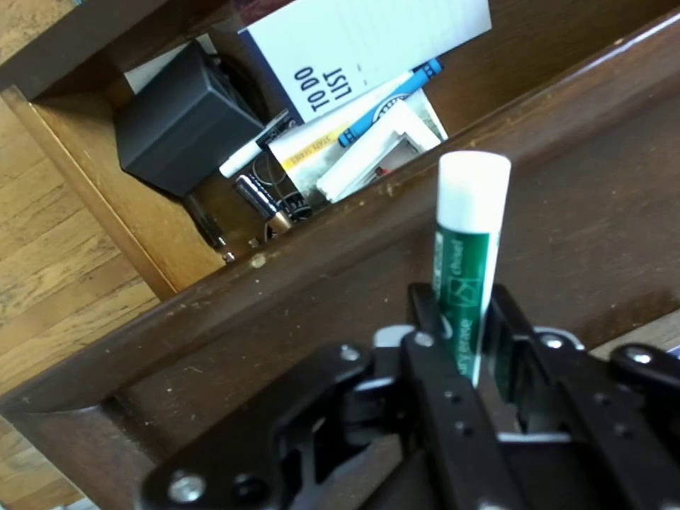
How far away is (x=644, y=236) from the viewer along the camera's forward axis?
228 mm

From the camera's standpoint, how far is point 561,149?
20.1 cm

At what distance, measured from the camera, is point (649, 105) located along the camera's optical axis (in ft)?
0.645

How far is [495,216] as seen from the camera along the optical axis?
134 millimetres

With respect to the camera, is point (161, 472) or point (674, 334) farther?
point (674, 334)

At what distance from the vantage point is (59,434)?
0.265 metres

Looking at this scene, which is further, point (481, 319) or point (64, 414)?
point (64, 414)

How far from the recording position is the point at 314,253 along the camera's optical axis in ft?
0.703

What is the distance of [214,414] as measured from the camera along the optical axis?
0.284 m

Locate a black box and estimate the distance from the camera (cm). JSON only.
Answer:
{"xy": [183, 120], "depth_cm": 29.1}

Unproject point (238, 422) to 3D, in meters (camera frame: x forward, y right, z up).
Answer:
(0.097, -0.019, -0.031)

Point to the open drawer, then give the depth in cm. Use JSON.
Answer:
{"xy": [109, 205], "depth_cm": 28.4}

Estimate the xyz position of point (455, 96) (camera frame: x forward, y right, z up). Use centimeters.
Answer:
(31.2, 7.0, 9.6)

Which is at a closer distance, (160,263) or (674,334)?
(674,334)

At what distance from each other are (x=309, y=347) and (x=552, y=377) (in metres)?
0.171

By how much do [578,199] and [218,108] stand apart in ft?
0.633

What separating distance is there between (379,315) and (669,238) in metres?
0.136

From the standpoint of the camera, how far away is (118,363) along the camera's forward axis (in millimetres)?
245

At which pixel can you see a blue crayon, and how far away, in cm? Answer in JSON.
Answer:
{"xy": [393, 103], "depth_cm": 30.4}

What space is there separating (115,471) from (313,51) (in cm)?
24.4
